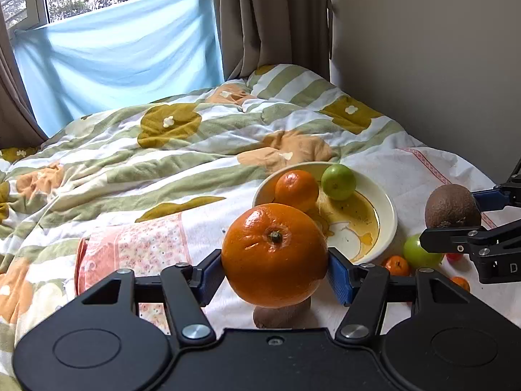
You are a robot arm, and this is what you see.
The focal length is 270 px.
- Which direction, right or left, gets the big orange at [275, 254] over to the cream bowl at [384, 220]?
A) left
B) right
- B)
- is a 3.1 cm opening between the fingers wide enough for the big orange at [275, 254]?
A) Yes
B) No
- B)
- The green apple doesn't move. Which direction in the frame, up or down, does the big orange at [275, 254] have to travel to reach it?
A) down
B) up
- B)
- Measured from the camera, is the cream bowl at [384, 220] farther or closer than the big orange at [275, 254]?
A) closer
B) farther
- B)
